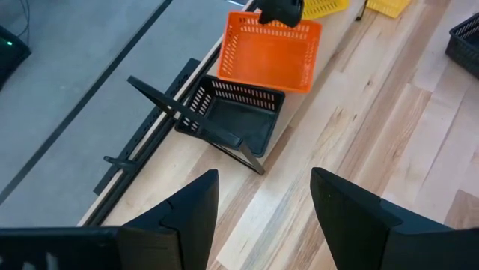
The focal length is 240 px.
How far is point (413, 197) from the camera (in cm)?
37.7
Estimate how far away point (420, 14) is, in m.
0.492
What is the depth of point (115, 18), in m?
2.049
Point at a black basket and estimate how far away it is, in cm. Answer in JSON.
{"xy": [462, 47], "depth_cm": 40.8}
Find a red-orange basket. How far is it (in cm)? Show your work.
Position in the image: (268, 51)
Edge pixels: (222, 42), (315, 58)
Apparent size = sqrt((315 - 222)^2 + (58 - 42)^2) = 94 px
Actual size ≈ 16.4 cm
Depth = focal length * actual size / apparent size = 240 * 16.4 / 94 = 41.9 cm
